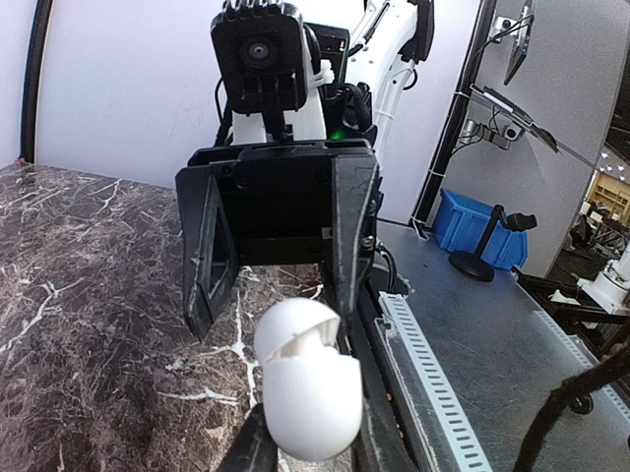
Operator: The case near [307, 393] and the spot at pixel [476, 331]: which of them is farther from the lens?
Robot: the spot at pixel [476, 331]
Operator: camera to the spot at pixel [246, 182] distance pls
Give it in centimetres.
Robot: ~16.6 cm
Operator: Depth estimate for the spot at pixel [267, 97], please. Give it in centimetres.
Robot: ~14.1 cm
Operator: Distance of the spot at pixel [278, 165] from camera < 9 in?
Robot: yes
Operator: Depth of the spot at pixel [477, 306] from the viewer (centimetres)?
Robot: ~53.2 cm
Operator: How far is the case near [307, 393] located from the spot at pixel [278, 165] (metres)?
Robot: ~0.117 m
